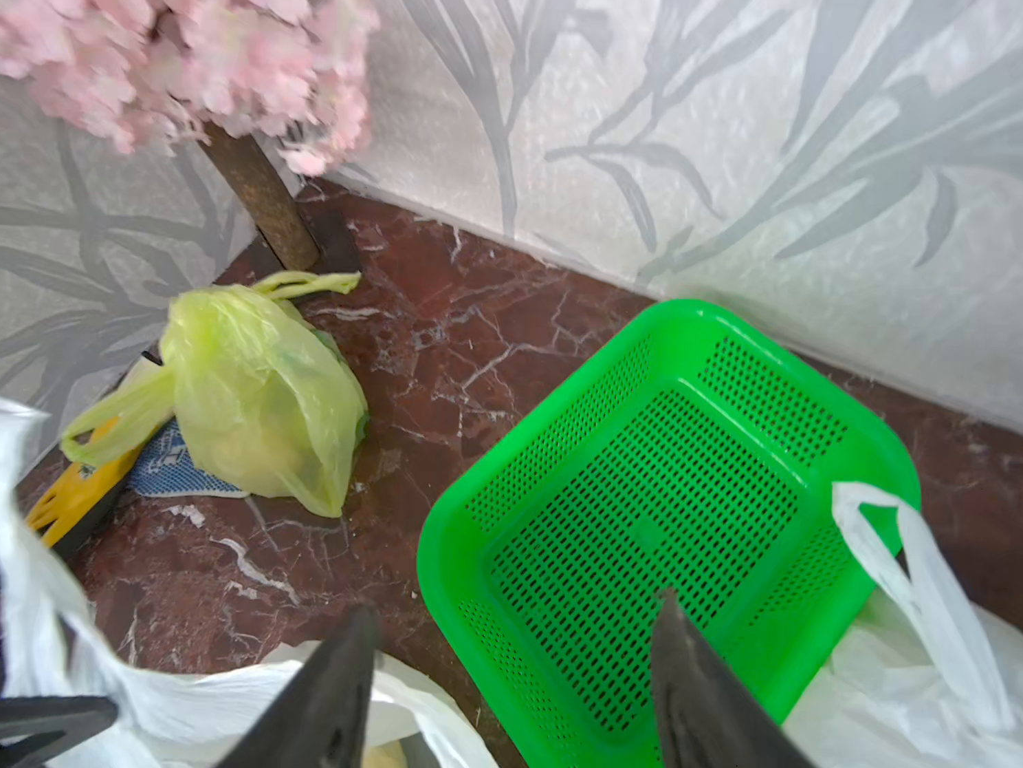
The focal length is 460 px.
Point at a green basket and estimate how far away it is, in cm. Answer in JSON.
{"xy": [664, 477], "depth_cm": 48.1}
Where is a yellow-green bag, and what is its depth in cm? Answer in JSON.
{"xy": [256, 382], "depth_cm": 43.0}
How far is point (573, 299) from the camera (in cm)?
60.9
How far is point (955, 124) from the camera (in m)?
0.351
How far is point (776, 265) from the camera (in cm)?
51.3
